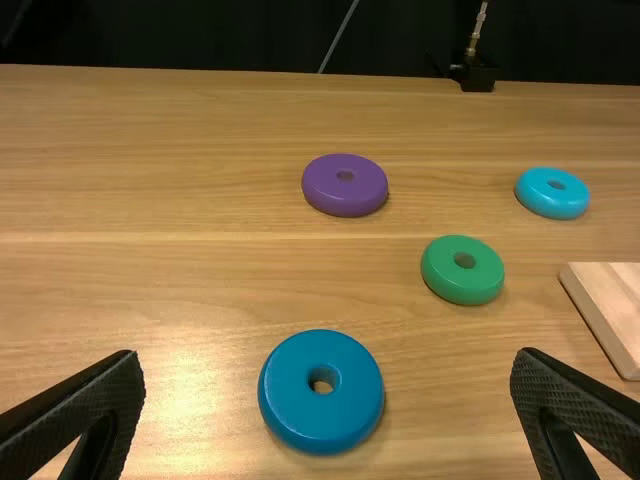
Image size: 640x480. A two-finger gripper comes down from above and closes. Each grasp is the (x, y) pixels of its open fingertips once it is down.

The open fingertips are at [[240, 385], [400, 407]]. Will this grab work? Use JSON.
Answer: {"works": true}

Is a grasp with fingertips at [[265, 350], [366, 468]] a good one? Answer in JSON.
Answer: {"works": true}

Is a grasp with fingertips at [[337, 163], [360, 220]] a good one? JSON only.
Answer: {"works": true}

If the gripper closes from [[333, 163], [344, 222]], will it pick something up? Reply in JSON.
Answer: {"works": true}

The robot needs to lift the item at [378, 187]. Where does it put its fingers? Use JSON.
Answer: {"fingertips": [[294, 184], [394, 195]]}

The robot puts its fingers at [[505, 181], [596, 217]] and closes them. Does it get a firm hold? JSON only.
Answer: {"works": true}

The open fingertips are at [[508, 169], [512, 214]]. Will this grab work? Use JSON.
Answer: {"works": false, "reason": "slips"}

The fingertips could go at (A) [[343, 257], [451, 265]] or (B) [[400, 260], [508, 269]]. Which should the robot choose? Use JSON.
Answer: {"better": "B", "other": "finger_hits_object"}

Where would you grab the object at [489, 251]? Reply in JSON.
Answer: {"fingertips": [[408, 254], [513, 299]]}

